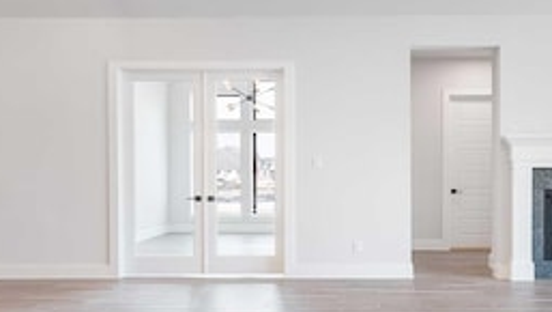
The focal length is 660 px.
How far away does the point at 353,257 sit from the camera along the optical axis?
730 cm

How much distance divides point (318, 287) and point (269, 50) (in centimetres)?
266

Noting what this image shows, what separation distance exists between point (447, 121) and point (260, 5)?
381cm

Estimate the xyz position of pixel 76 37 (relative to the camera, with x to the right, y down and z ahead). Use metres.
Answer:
(-2.16, -1.30, 7.78)

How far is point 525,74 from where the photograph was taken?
7096mm

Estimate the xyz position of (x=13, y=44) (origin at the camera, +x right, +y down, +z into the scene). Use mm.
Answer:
(-2837, -1221, 7849)

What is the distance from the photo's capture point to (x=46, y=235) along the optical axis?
7732 millimetres

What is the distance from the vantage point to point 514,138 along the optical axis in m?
6.96

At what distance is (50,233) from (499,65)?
17.4ft

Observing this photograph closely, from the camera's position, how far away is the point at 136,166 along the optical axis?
776 cm

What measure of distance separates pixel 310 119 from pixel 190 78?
4.76ft

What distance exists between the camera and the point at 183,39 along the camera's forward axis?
25.1ft

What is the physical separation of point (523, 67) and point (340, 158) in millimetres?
2256

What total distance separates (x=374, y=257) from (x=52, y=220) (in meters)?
3.59

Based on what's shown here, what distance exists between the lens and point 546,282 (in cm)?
668

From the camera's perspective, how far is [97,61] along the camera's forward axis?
7747 mm

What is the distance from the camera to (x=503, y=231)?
7203mm

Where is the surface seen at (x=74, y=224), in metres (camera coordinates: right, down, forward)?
(-2.18, 0.77, 7.70)
